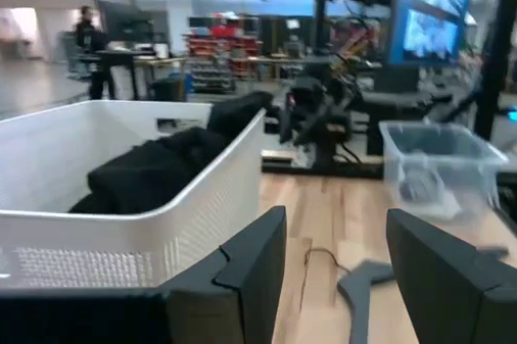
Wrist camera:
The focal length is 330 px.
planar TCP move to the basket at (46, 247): 168 millimeters left / 60 millimeters down
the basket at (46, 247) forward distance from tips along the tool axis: 71 millimeters
